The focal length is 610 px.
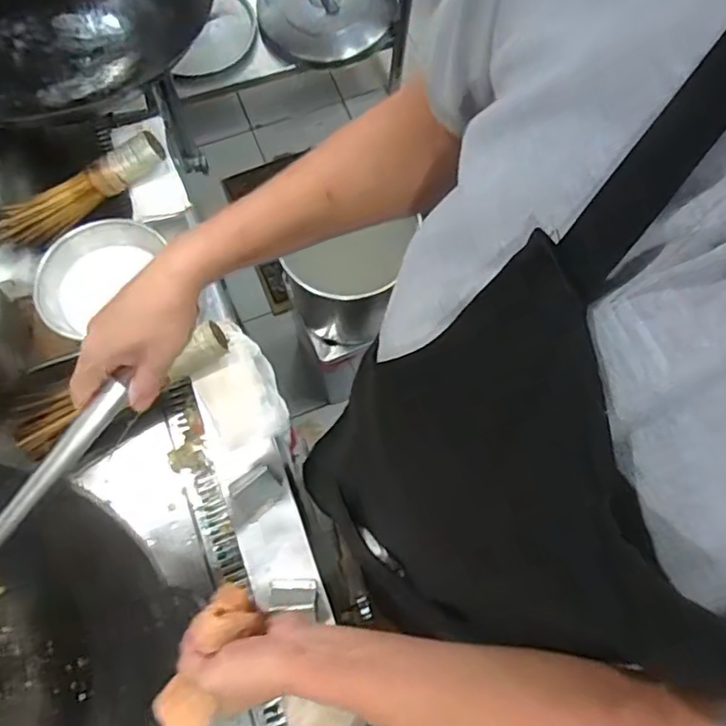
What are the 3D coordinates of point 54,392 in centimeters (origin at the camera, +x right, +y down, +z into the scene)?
(-39.3, 3.7, 77.7)

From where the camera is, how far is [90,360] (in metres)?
0.46

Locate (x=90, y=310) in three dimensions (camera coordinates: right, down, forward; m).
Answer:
(-0.367, -0.071, 0.817)

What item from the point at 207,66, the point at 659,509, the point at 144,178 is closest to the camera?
the point at 659,509

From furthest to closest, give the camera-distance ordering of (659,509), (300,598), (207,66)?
(207,66)
(300,598)
(659,509)

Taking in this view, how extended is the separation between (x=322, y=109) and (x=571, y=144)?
1816mm

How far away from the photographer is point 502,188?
0.27 m

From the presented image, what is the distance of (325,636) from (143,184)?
67.9 centimetres

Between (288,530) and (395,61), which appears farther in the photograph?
(395,61)

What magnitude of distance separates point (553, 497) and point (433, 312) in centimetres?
11.8

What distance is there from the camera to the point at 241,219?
0.47 meters

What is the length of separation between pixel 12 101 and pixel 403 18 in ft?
3.59

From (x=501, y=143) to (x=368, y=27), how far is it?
1.57 metres

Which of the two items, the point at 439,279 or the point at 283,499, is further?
the point at 283,499

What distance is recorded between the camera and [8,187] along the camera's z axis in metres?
0.88

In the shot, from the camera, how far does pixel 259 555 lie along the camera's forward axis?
2.363 ft

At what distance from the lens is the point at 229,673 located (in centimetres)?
48.6

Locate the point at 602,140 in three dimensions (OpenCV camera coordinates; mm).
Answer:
(85, -79, 212)

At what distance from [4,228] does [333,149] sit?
0.61m

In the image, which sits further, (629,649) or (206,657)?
(206,657)

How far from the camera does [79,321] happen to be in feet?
2.67

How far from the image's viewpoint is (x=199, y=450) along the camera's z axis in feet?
2.66

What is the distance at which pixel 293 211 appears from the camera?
0.47 meters
